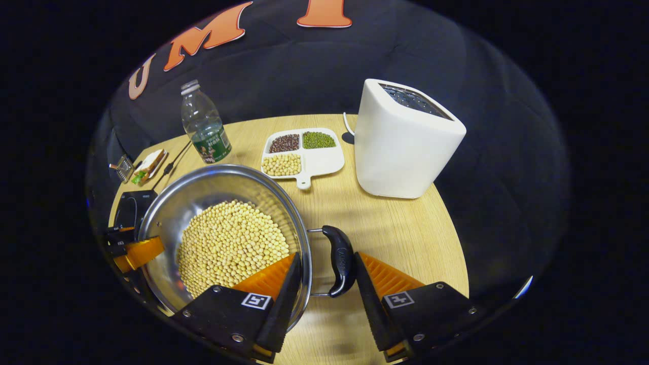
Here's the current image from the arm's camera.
<question>Give the 3D distance separating point (370,138) and point (212,230).
A. 25.3 cm
B. 42.4 cm</question>
<answer>A</answer>
<question>Give the 3D distance separating point (343,283) and point (254,253).
A. 6.2 cm
B. 11.2 cm</question>
<answer>B</answer>
<question>Give the 3D distance separating point (232,82) and point (205,236).
A. 171.1 cm
B. 51.5 cm
C. 93.9 cm</question>
<answer>B</answer>
